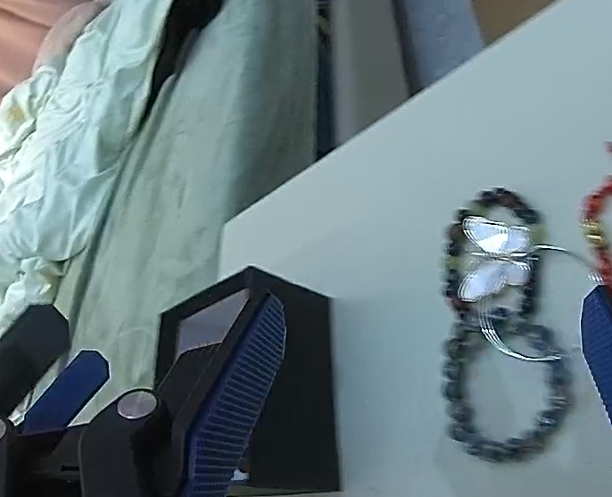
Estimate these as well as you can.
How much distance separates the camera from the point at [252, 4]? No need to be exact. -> 69 cm
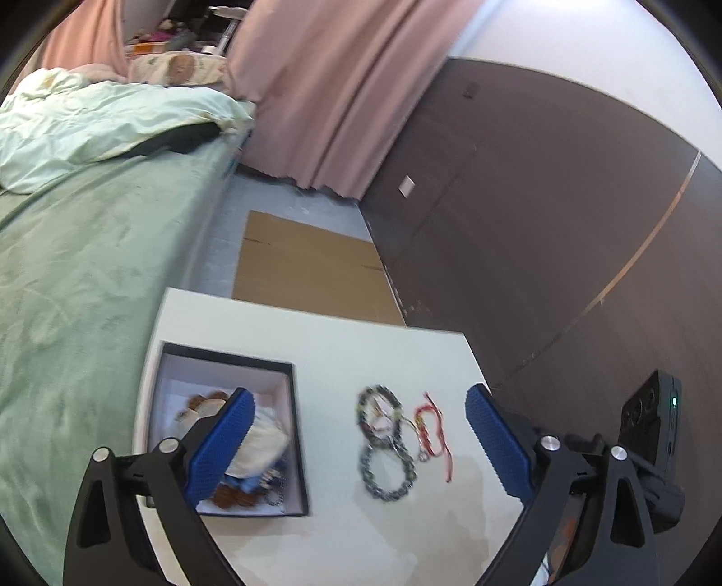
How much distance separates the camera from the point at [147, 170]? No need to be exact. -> 36 cm
